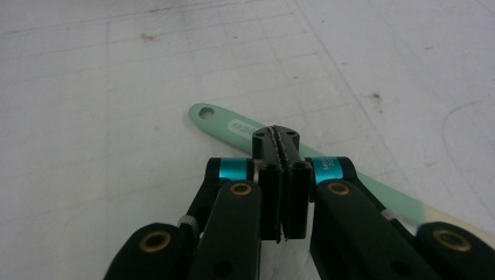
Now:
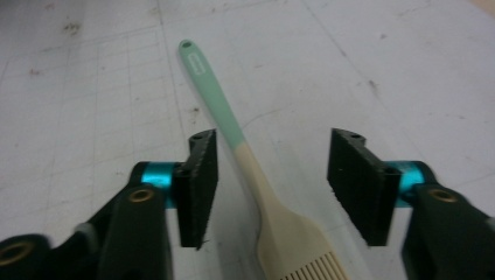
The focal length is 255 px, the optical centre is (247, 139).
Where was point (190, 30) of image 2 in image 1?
[327, 0]
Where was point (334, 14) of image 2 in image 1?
out of view
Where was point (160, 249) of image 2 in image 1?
on the gripper
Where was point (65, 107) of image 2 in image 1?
[205, 83]
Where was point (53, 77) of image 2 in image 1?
[173, 44]
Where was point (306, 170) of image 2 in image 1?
out of view
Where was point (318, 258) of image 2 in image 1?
out of view
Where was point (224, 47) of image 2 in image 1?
[377, 22]
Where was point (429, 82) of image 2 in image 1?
out of view
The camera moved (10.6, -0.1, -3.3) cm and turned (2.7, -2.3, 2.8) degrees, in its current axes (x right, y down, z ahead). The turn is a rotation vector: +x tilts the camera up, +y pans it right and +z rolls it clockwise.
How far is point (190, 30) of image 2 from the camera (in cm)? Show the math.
In image 1: (327, 0)
Lens distortion: small
With the camera's turn undone = (327, 0) rotated by (-2.7, 2.3, -2.8) degrees = (330, 10)
Parallax in x = 330 - 190 = 140 px
Pixels from centre = 330 - 247 = 83 px
Depth = (focal length * move right - pixels from centre * move ahead) / parallax = (255 * 10.6 - 83 * (-3.3)) / 140 = (2703 - (-273.9)) / 140 = 2976.9 / 140 = 21.3 cm
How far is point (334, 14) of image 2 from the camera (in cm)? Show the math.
In image 1: out of view, so can't triangulate
Depth by eye: about 21.4 cm
